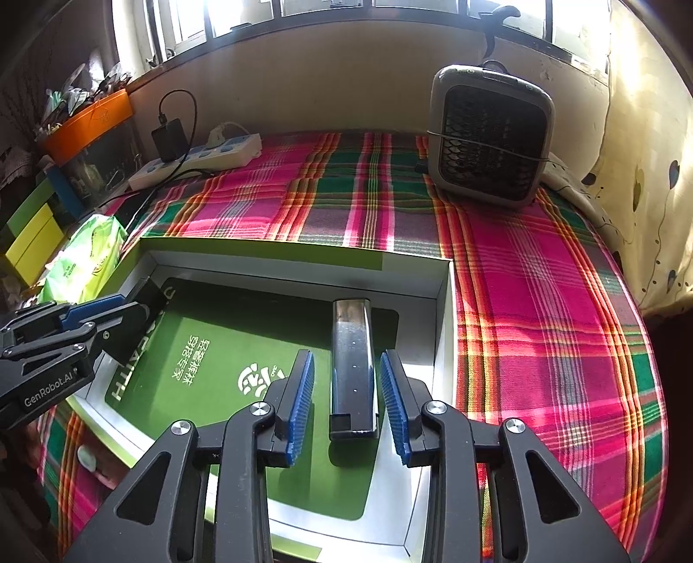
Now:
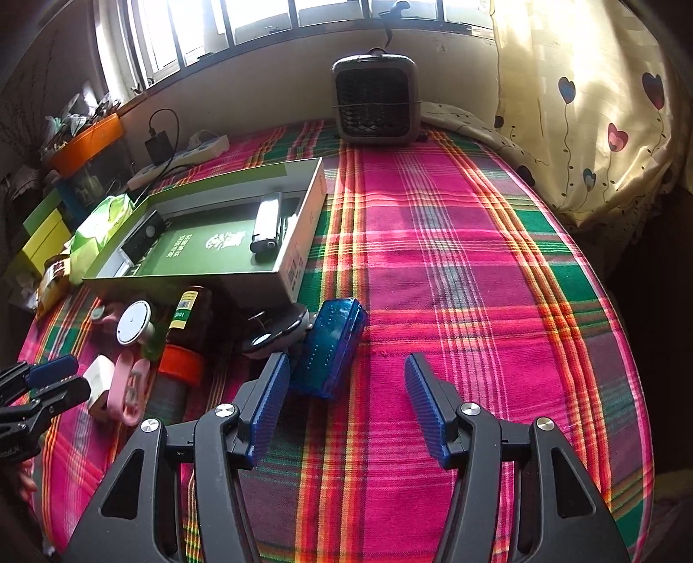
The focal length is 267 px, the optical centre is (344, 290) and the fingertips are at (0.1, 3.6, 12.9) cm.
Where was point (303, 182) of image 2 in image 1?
[409, 286]
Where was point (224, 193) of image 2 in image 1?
[266, 266]
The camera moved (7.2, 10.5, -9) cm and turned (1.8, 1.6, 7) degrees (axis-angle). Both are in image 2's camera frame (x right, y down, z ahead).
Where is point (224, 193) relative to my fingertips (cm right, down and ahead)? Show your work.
Match in image 1: (266, 266)
Lens distortion: too large to triangulate
Estimated depth ~ 25.9 cm
Right of the camera ~ -13.2 cm
Down from the camera ~ -10.7 cm
Offset = (right, down, depth) - fingertips = (-13.2, -10.7, 25.9) - (0.1, 3.6, 12.9) = (-13.3, -14.3, 13.0) cm
Between the fingers? no
